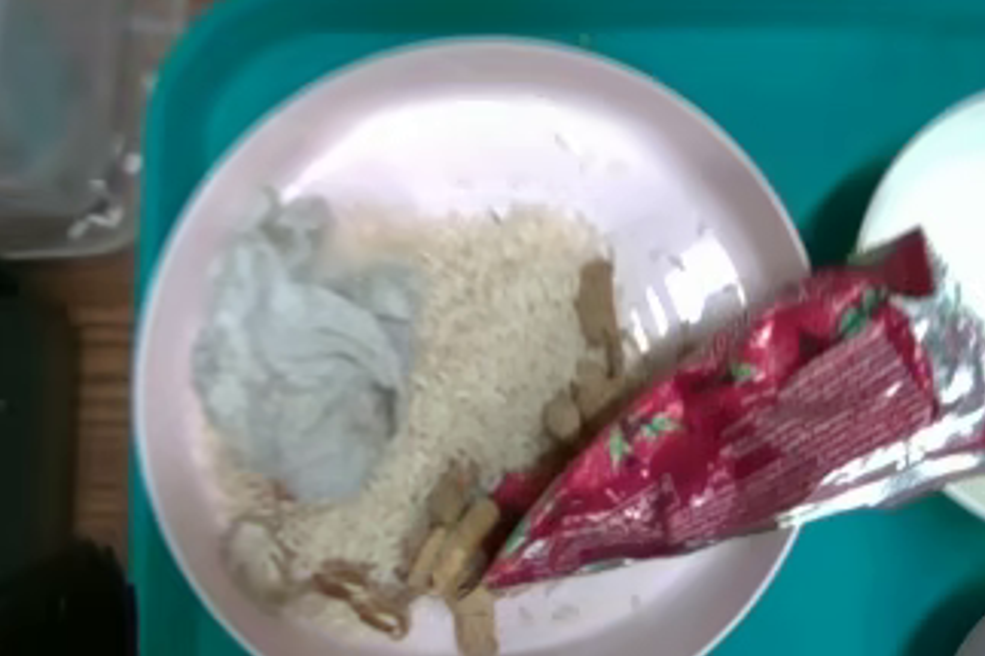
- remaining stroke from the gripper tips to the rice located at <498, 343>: 166 mm
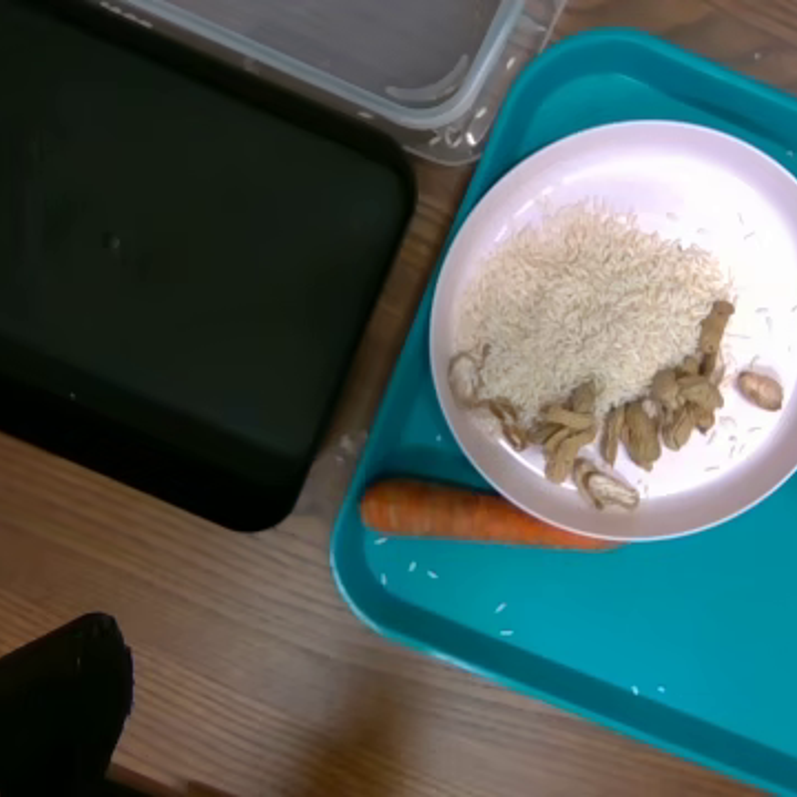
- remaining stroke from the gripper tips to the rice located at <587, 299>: 244 mm
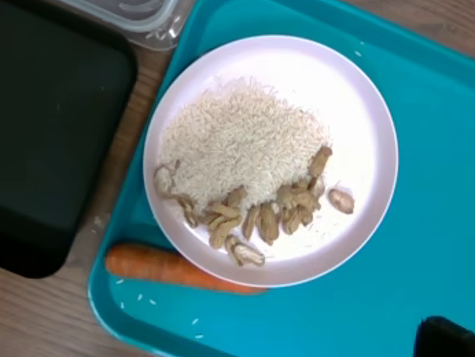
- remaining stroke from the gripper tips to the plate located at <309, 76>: 257 mm
